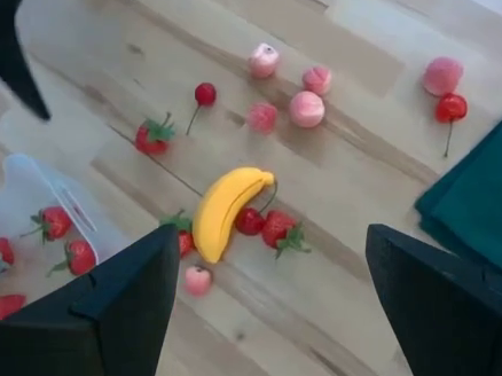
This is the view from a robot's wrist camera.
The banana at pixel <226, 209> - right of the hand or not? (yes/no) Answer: No.
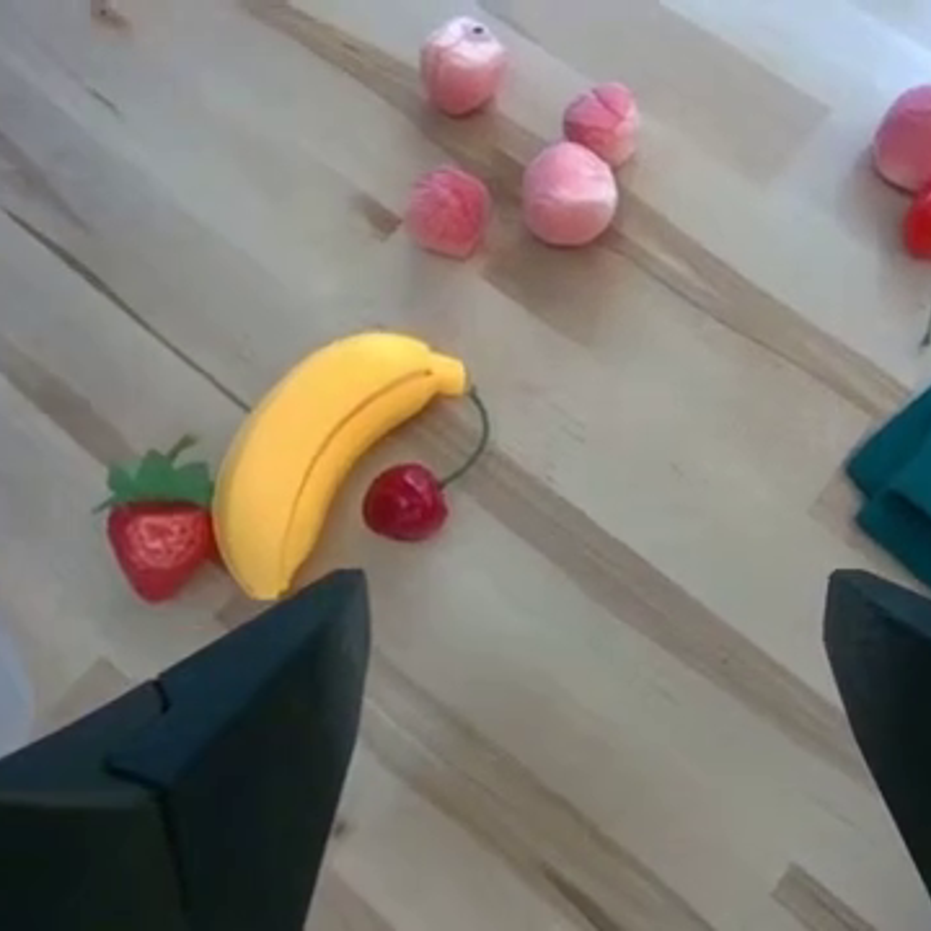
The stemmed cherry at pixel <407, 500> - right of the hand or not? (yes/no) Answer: No.
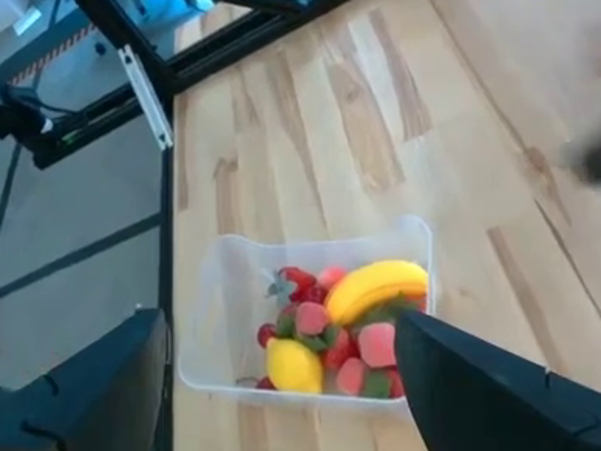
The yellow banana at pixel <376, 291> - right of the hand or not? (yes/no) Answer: Yes.
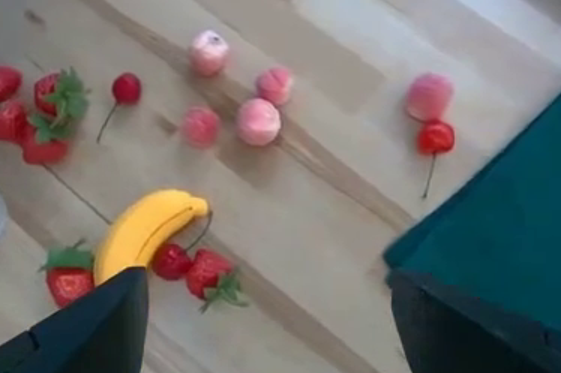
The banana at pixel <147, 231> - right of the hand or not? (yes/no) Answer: No.
